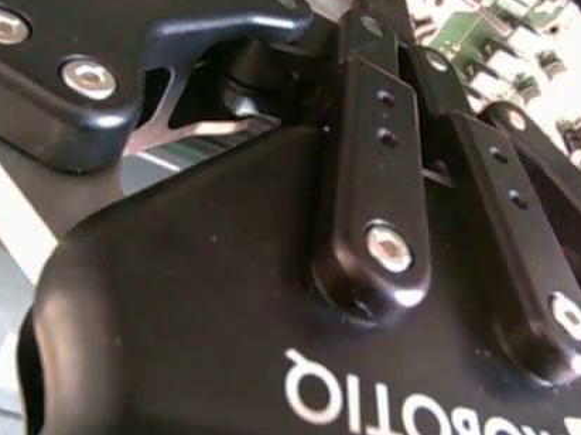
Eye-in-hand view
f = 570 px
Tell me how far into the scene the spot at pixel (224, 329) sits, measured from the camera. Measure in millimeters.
55 mm
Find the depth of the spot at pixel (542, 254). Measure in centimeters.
7.6 cm
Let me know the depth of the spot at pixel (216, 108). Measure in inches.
4.1 in
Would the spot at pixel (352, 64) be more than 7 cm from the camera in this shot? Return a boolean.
True
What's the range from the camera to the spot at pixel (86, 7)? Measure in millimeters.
79 mm
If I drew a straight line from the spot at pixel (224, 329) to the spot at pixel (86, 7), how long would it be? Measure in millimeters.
53 mm
